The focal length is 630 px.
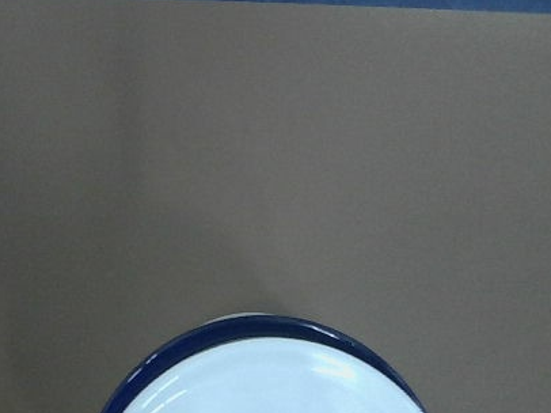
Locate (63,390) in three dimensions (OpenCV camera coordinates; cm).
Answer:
(-9.8, 8.5, 28.2)

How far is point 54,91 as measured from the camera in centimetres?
29.3

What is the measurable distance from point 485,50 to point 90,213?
20.2cm

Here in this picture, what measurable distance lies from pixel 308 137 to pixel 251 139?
0.088ft

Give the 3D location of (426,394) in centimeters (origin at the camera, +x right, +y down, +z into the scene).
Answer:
(7.0, 8.7, 29.4)

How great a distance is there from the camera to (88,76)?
295 mm

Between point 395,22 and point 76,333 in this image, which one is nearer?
point 76,333

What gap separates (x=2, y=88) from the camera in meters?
0.291

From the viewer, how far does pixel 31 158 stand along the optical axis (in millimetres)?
290

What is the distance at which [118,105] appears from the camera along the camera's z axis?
29.5 centimetres

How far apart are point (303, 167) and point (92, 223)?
102 millimetres

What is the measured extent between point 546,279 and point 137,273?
191 mm

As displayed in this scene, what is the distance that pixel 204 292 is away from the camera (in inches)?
11.43

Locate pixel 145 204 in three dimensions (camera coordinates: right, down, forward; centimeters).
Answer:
(-6.1, -0.1, 29.2)

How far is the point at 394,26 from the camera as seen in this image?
0.307 m

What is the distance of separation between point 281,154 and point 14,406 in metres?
0.170

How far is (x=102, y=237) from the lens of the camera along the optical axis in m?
0.289

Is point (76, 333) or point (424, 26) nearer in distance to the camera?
point (76, 333)

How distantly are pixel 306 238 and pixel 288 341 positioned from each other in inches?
4.60

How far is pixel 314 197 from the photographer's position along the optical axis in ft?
0.977
